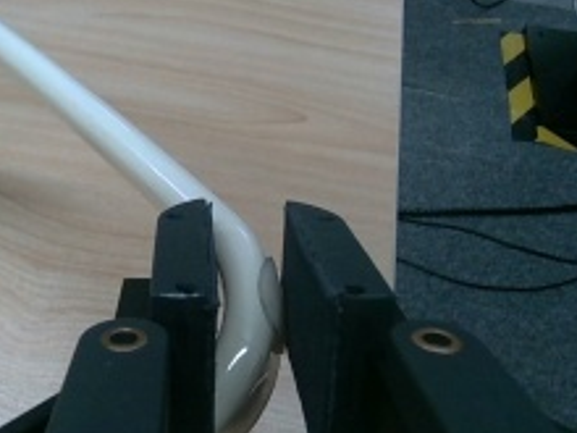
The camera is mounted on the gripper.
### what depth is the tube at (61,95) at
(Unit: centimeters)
14

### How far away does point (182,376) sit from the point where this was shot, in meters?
0.08

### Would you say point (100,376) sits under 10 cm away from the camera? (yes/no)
Yes.

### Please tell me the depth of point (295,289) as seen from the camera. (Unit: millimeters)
96

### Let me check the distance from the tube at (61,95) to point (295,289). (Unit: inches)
4

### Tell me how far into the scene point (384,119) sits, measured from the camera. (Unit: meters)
0.25

